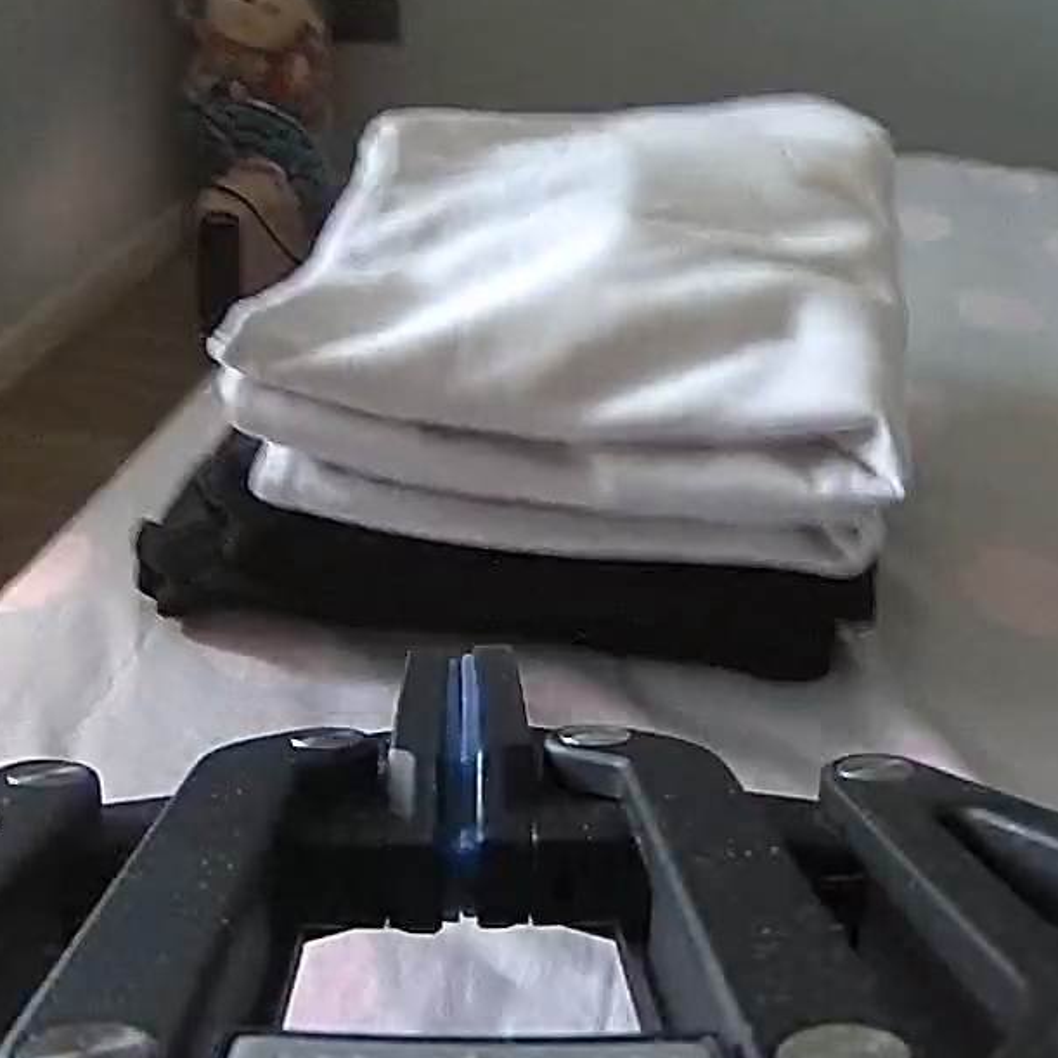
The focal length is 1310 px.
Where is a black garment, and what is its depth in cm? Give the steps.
Pixel: (224, 548)
Edges: (155, 521), (873, 595)
Size in the image = sqrt((873 - 155)^2 + (595 - 521)^2) = 722 px
True size: about 32.3 cm
Distance = focal length * true size / size in the image = 1310 * 32.3 / 722 = 58.6 cm
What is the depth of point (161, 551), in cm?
58.4
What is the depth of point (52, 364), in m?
1.75
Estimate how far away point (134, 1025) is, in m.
0.06
